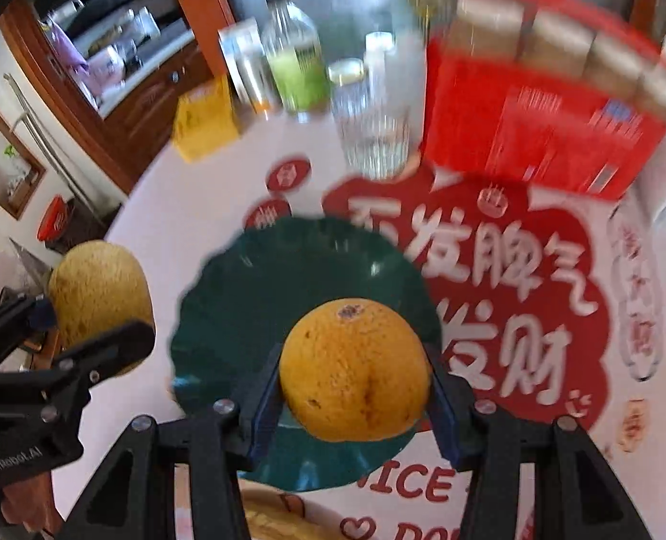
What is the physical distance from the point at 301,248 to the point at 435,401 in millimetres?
207

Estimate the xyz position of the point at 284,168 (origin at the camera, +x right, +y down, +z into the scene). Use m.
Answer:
(-0.062, -0.128, 0.349)

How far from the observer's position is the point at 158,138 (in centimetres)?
108.0

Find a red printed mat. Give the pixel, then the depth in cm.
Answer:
(496, 289), 23.6 cm

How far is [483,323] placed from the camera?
8.90 inches

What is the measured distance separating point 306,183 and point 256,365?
0.209 metres

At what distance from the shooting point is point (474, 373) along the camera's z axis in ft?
0.688

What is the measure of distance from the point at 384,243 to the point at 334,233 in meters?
0.046

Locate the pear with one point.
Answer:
(99, 299)

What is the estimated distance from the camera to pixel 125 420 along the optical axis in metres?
0.242

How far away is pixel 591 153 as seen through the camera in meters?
0.191

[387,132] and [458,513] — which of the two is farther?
[387,132]

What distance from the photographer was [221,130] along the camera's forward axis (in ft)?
1.241

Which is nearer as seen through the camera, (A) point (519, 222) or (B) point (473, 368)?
(B) point (473, 368)

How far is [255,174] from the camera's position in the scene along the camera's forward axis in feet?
1.165

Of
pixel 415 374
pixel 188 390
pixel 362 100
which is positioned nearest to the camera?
pixel 415 374

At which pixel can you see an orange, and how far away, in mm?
[355,370], 78 mm

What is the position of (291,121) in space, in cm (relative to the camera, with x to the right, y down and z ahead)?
(-6.5, -22.2, 39.6)

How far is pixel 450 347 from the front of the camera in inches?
8.79

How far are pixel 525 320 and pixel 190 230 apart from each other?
0.384 m
